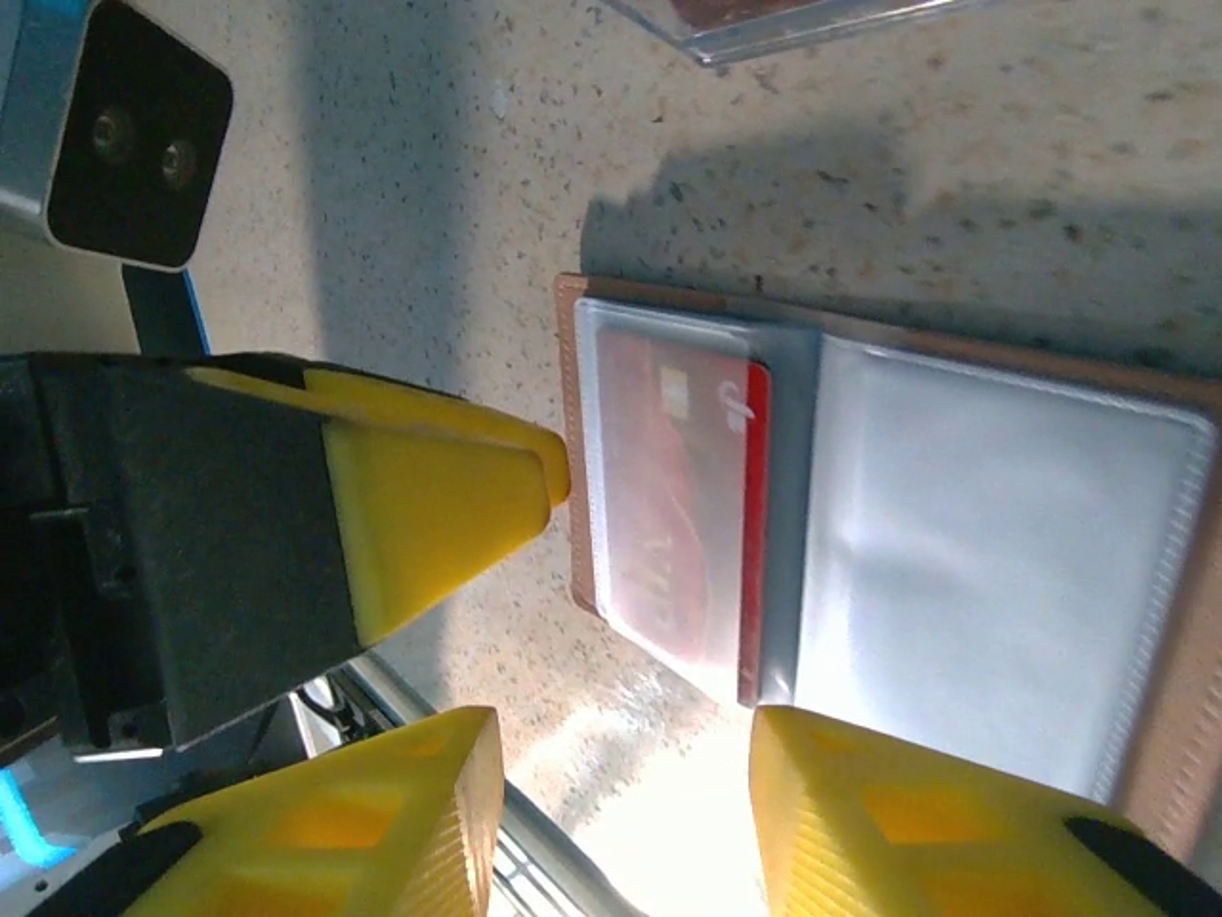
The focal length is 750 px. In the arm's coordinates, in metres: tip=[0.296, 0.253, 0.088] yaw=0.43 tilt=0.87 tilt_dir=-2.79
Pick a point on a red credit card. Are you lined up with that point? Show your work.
Red credit card: at (680, 405)
Going straight down, the gripper lands at: (916, 559)
Offset right in the image ≈ -0.058 m
Offset up in the image ≈ 0.015 m
Image right, in the arm's axes = (cos(yaw), sin(yaw)) = (cos(0.43), sin(0.43)) = (0.909, 0.417)
Image up, in the arm's axes = (-sin(yaw), cos(yaw)) = (-0.417, 0.909)
Move = offset right × image right + offset up × image up = -0.058 × (0.909, 0.417) + 0.015 × (-0.417, 0.909) = (-0.059, -0.011) m
Target = tip + move = (0.296, 0.253) + (-0.059, -0.011) = (0.237, 0.242) m
Length of the move = √((-0.059)² + (-0.011)²) = 0.060 m
Lined up (within 0.02 m)? 0.060 ≥ 0.02, so no
